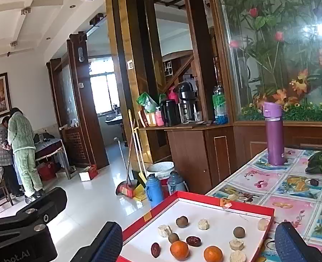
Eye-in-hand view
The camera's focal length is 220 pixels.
As for the purple bottle at (275, 136) and the surface at (24, 63), the farther away is the surface at (24, 63).
From the purple bottle at (275, 136) to the surface at (150, 61) it is 2.0 meters.
The distance separating the surface at (315, 208) and the surface at (24, 63) is roughly 5.6 meters.
The distance from the camera to the surface at (291, 157) is 0.7 meters.
Comparing the surface at (68, 43) with the surface at (150, 61), the nearer to the camera is the surface at (150, 61).
Measured from the camera, the surface at (304, 218) is 0.4 meters away.
The depth at the surface at (315, 208) is 0.4 meters.
